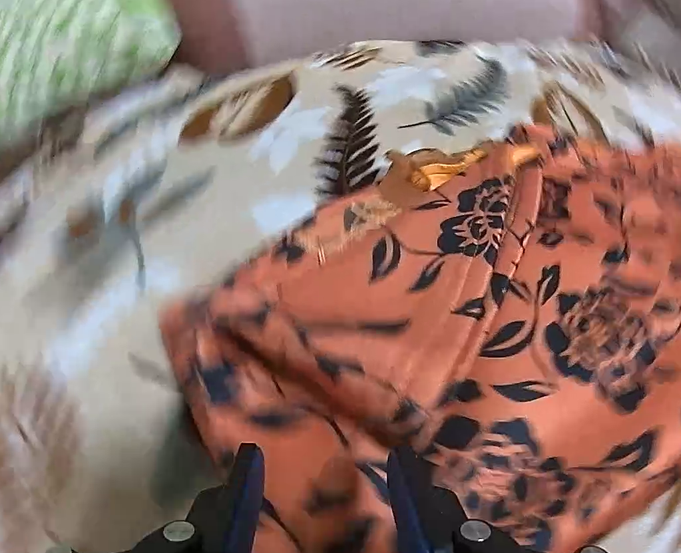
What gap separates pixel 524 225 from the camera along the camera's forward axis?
0.224 metres

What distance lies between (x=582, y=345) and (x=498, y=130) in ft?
0.827

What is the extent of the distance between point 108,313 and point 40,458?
0.106 m

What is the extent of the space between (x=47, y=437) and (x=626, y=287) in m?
0.353

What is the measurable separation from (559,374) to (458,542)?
127 mm

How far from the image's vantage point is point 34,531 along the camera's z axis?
0.143 meters

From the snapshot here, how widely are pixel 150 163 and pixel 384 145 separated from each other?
217 millimetres

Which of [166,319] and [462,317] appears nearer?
[462,317]

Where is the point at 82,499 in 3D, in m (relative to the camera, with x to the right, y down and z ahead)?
(-0.135, 0.110, 0.157)

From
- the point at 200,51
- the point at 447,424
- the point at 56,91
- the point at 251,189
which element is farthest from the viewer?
the point at 200,51

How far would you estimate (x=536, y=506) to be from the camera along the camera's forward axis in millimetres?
127

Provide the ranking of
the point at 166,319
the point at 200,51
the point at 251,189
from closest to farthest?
the point at 166,319 < the point at 251,189 < the point at 200,51

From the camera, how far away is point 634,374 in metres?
0.162

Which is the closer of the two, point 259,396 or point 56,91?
point 259,396

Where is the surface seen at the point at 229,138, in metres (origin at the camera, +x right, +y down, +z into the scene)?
(-0.104, -0.138, 0.373)

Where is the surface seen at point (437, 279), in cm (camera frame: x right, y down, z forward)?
(4.8, 0.1, 19.9)

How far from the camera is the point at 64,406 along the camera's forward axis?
0.646 ft

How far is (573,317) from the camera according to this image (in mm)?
185

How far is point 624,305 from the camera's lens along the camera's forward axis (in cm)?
18.9

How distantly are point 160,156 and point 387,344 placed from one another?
308 mm

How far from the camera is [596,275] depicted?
0.202 meters

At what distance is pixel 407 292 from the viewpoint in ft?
0.649

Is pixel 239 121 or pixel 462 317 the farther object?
pixel 239 121
